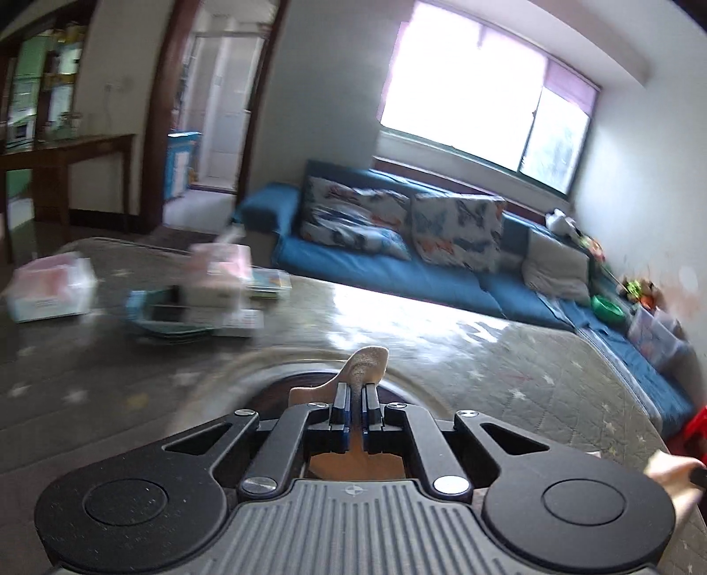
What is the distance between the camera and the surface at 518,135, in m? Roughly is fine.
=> 2.5
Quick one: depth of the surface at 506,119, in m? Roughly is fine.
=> 2.4
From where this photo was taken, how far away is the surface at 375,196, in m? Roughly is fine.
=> 1.8
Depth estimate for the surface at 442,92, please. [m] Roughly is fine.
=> 2.3
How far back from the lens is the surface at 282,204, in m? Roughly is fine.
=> 1.4
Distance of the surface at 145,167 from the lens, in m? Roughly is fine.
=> 1.8
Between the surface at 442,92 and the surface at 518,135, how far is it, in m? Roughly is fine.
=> 0.8
